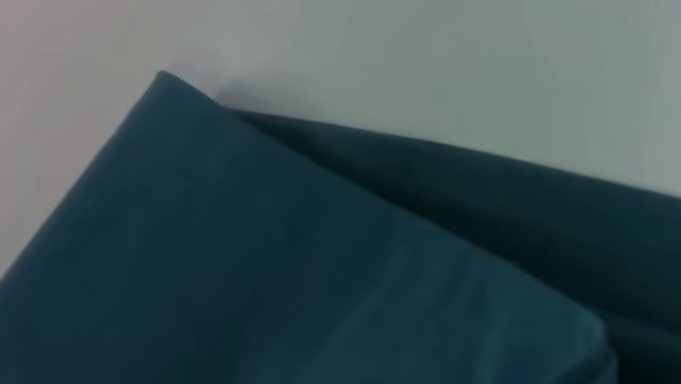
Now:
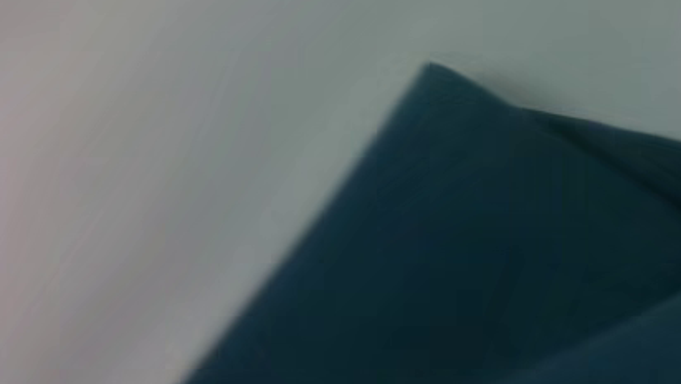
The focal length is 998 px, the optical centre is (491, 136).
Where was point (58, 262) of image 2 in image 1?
out of view
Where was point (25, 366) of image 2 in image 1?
out of view
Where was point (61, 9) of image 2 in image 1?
out of view
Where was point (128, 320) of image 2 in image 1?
out of view
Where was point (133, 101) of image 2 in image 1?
out of view
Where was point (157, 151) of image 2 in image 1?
out of view
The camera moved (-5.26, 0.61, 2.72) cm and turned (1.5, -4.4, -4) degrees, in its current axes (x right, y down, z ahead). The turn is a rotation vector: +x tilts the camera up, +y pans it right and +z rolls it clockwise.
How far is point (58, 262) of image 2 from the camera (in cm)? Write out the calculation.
Same point in image 1: out of view, so can't triangulate
Estimated depth ≈ 32.9 cm
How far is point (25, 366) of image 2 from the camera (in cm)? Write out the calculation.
Same point in image 1: out of view, so can't triangulate
Estimated depth ≈ 31.1 cm
